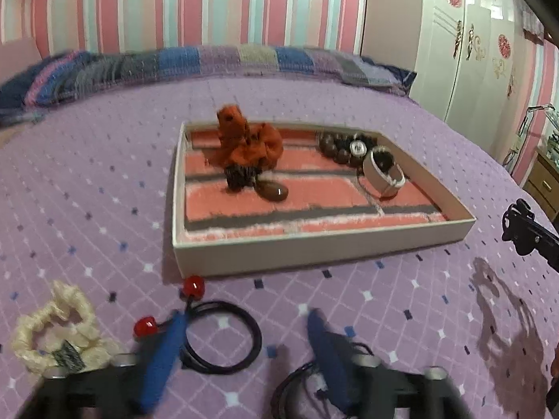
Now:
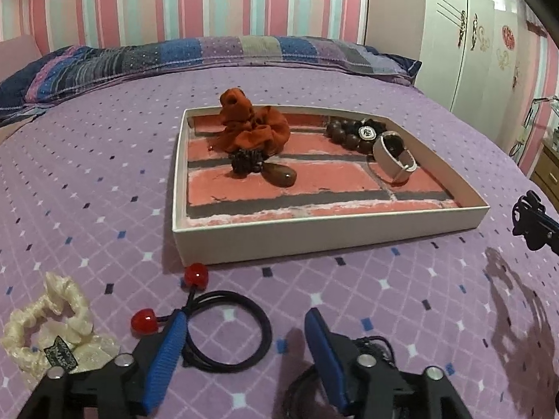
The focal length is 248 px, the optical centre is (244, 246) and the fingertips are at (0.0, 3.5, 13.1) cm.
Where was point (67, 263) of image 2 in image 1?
[72, 271]
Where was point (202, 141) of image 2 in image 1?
[199, 155]
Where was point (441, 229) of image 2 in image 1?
[427, 242]
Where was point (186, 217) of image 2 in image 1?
[184, 231]
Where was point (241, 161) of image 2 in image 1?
[236, 178]
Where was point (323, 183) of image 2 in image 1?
[313, 198]
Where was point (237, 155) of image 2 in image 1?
[232, 172]
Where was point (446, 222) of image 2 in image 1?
[432, 235]
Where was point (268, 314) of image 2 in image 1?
[259, 322]
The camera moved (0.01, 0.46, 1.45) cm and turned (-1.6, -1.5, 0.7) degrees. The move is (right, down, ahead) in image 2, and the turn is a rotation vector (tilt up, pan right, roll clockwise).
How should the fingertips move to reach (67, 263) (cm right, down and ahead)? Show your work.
Same point in image 1: (72, 271)
Lens distortion: large, but it mostly cancels out here
Without the rotation = (72, 271) rotated by (1.6, 1.5, -0.7) degrees = (82, 266)
Disparity in x = 82 - 67 = 15 px
Pixels from centre = 82 - 244 = -162 px
Depth = (focal length · move right - pixels from centre · move ahead) / disparity = (248 · 0.01 - (-162) · 1.45) / 15 = (2.48 - (-234.9)) / 15 = 237.38 / 15 = 15.8 cm
Right of the camera ≈ -13.8 cm
Down from the camera ≈ 1.3 cm
Offset = (right, down, depth) - fingertips = (-13.8, 1.3, 15.8) - (0.0, 3.5, 13.1) = (-13.8, -2.2, 2.7) cm
Between the fingers? no
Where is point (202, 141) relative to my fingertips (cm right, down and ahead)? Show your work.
Same point in image 1: (199, 155)
Lens distortion: small
Without the rotation = (199, 155) rotated by (1.6, 1.5, -0.7) degrees = (204, 148)
Disparity in y = 148 - 141 = 7 px, too small to triangulate
Estimated depth ≈ 28.4 cm
Right of the camera ≈ -5.2 cm
Down from the camera ≈ -13.0 cm
Offset = (right, down, depth) - fingertips = (-5.2, -13.0, 28.4) - (0.0, 3.5, 13.1) = (-5.2, -16.5, 15.3) cm
Between the fingers? no
